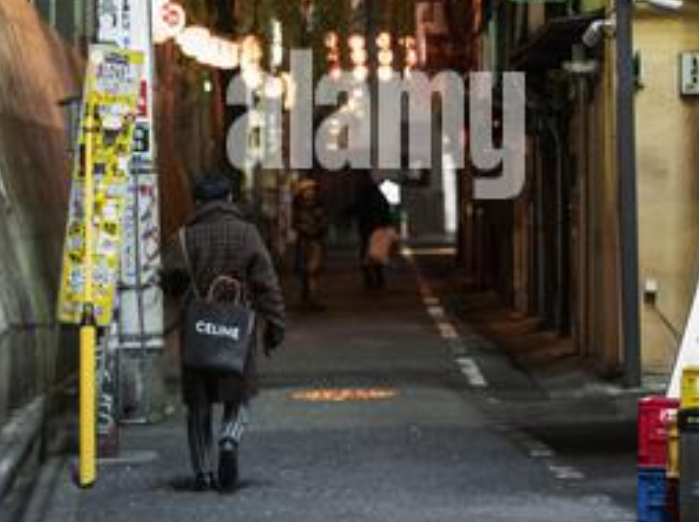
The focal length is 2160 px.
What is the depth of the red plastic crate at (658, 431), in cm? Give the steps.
Opposite edges: (658, 394), (654, 467)
Actual size ≈ 42.2 cm
Apparent size = sqrt((658 - 654)^2 + (467 - 394)^2) = 73 px
Depth = focal length * actual size / apparent size = 2160 * 42.2 / 73 = 1248.7 cm
